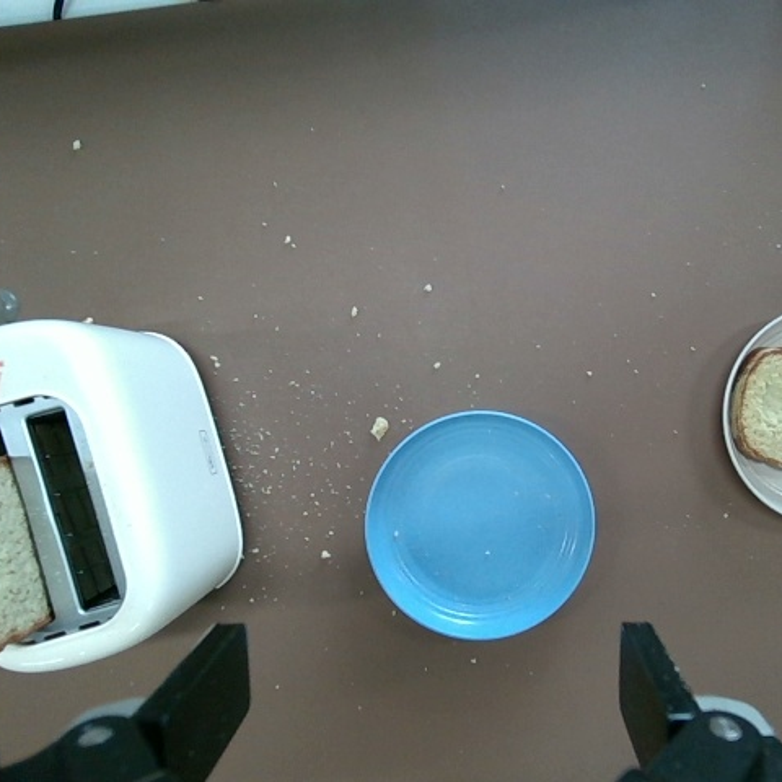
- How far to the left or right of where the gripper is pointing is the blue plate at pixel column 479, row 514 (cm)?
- Looks like 1.3 centimetres to the right.
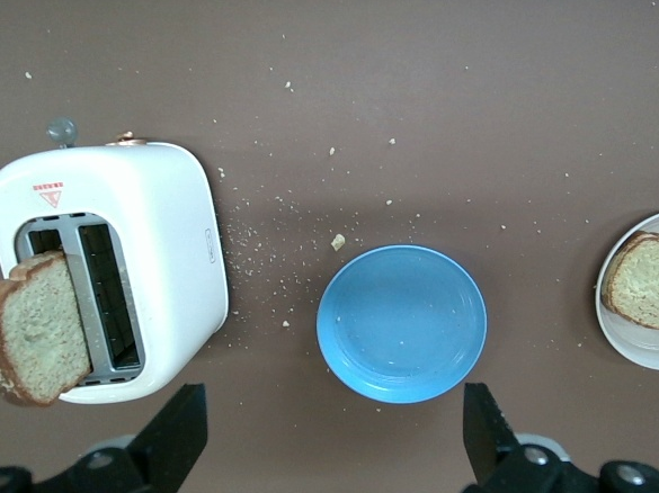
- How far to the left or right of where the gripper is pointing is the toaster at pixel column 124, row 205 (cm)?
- Looks like 18.1 centimetres to the left.
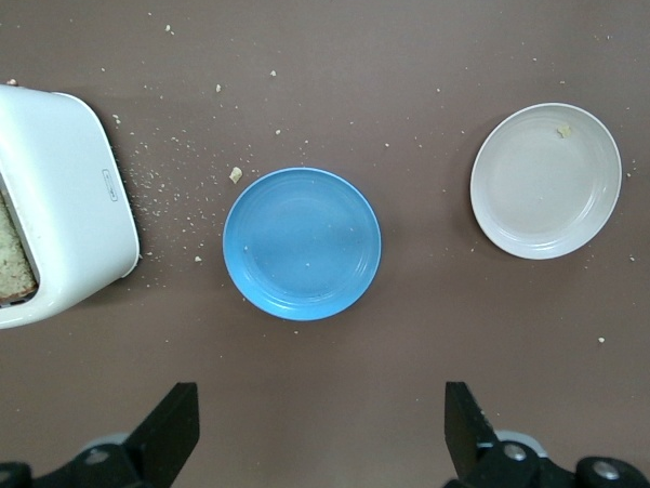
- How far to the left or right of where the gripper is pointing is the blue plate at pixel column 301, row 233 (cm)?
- Looks like 5.3 centimetres to the left.
